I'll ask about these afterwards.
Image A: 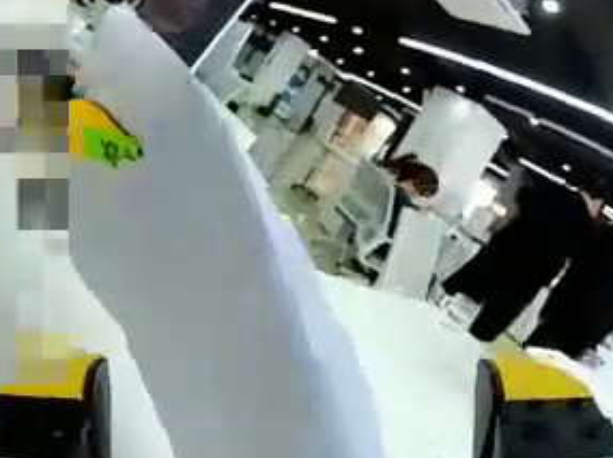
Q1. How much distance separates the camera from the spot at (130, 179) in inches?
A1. 8.0 inches

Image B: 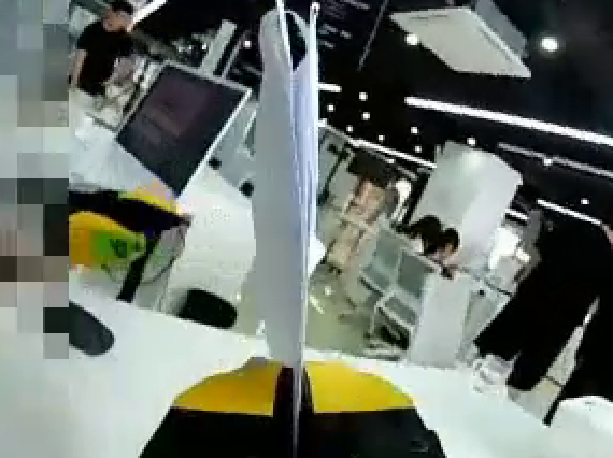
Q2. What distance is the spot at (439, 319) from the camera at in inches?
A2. 68.4 inches

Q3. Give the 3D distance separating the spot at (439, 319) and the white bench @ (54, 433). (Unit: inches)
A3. 62.9 inches

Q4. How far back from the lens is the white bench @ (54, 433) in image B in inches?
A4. 13.4 inches

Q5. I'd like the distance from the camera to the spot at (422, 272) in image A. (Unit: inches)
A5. 74.6 inches

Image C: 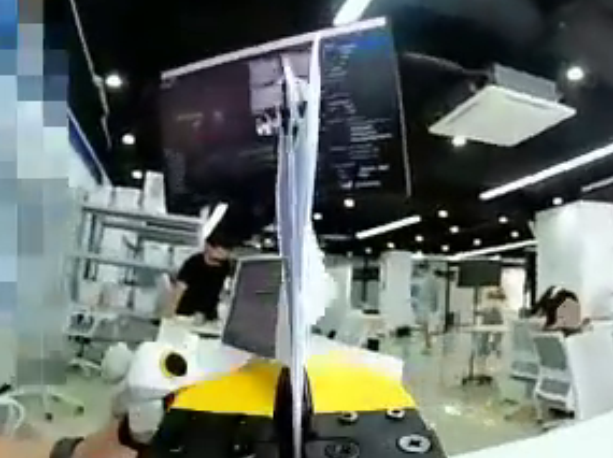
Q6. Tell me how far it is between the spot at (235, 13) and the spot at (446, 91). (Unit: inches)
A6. 70.0 inches

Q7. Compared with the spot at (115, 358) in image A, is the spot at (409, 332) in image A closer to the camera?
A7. no

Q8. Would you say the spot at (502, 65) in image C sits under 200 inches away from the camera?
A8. yes

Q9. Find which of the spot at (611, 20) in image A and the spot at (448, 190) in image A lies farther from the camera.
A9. the spot at (448, 190) in image A

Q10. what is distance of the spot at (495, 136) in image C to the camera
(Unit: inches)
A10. 139.8 inches

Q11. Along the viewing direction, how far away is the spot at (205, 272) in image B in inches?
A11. 83.9 inches

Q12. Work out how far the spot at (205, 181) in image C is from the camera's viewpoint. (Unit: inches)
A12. 41.3 inches

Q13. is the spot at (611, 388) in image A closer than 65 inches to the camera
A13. yes

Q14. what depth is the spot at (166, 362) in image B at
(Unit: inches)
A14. 22.5 inches

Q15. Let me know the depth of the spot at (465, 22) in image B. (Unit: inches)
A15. 110.3 inches

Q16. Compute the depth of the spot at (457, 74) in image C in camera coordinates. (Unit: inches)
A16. 126.5 inches

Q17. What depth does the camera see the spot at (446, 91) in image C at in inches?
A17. 134.6 inches

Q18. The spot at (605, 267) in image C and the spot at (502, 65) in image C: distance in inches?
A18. 162.7 inches

